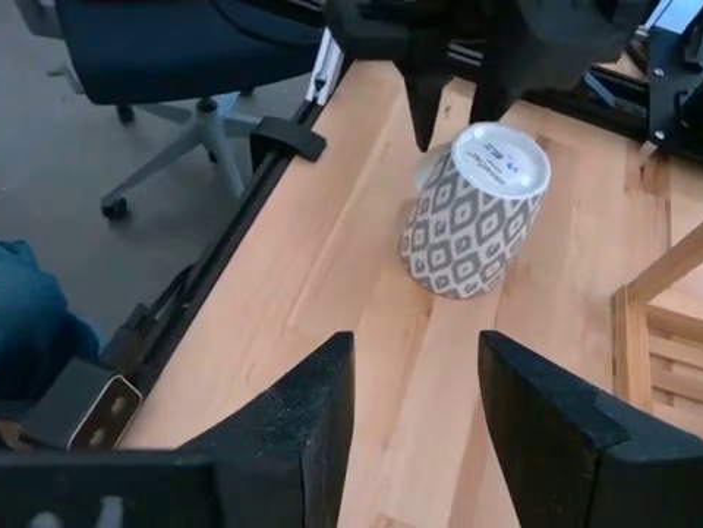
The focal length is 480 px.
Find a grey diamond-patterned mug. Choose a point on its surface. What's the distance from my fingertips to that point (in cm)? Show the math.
Where the fingertips would meet: at (424, 349), depth: about 10.9 cm
Grey diamond-patterned mug: at (476, 220), depth: about 29.1 cm
Forward = object depth - fingertip depth = 29.1 - 10.9 = 18.2 cm
Right of the fingertips: about 5.0 cm
Down from the fingertips: about -4.7 cm
Total distance = sqrt(forward^2 + right^2 + down^2) = sqrt(18.2^2 + 5.0^2 + (-4.7)^2) = 19.5 cm
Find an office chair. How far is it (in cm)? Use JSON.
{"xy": [176, 59], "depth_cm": 84.9}
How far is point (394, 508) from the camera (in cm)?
27.5
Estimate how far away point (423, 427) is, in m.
0.30
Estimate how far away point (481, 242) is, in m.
0.30
